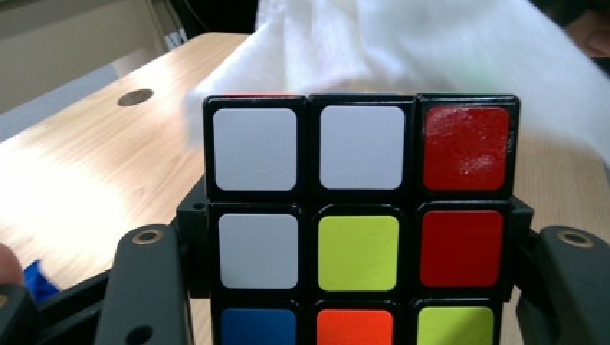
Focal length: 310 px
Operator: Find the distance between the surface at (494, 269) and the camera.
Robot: 69 mm
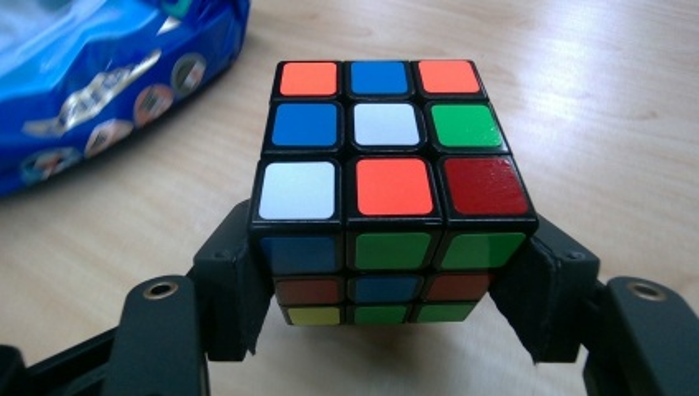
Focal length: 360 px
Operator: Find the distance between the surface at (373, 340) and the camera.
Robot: 121 mm
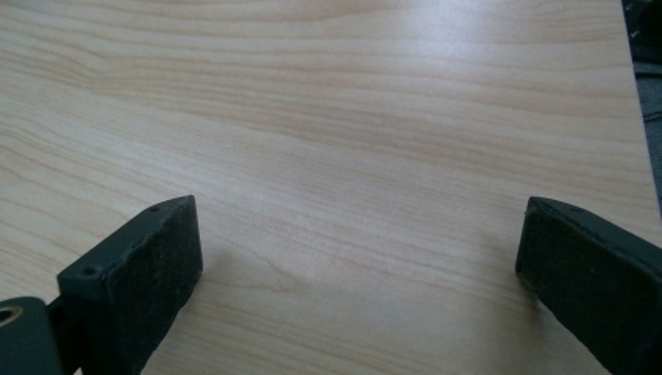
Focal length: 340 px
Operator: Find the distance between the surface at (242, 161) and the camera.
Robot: 117 mm
